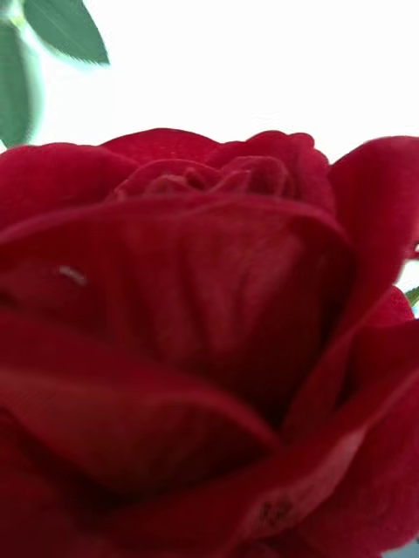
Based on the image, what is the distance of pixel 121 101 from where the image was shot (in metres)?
0.23

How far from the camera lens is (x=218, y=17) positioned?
0.723 ft

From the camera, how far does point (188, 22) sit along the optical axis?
0.718 ft

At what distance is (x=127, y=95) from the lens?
0.23m

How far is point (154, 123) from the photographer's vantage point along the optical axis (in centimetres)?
23.5

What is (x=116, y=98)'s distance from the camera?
226 mm

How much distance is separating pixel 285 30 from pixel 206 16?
5.4cm

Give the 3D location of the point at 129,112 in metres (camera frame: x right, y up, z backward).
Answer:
(-0.053, 0.113, -0.230)

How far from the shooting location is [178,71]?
0.23 m

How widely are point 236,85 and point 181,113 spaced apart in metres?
0.04

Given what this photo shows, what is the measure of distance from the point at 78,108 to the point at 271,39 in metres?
0.14

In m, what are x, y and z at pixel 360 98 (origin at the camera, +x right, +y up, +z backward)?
(0.112, 0.133, -0.250)

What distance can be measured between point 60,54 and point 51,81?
0.02 meters

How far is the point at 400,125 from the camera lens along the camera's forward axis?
0.26 metres

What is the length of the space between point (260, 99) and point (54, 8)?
137 millimetres

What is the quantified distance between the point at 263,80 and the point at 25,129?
164 millimetres

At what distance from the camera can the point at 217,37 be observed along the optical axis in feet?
0.73

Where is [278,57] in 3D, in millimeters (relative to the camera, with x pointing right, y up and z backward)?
(49, 153, -233)
